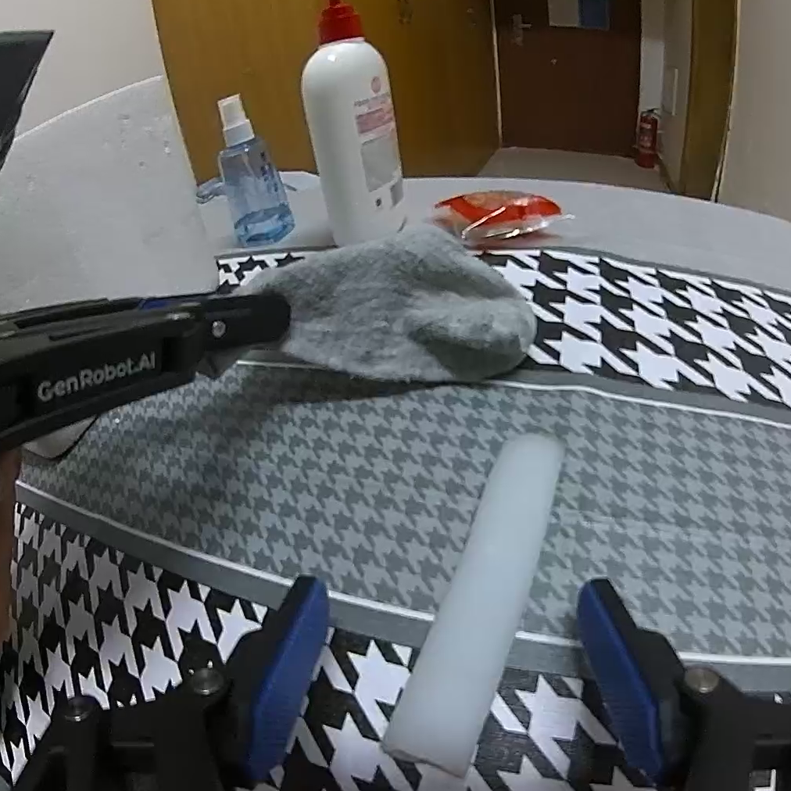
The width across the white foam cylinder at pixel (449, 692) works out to 22 millimetres.
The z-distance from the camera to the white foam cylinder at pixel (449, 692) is 112 millimetres.
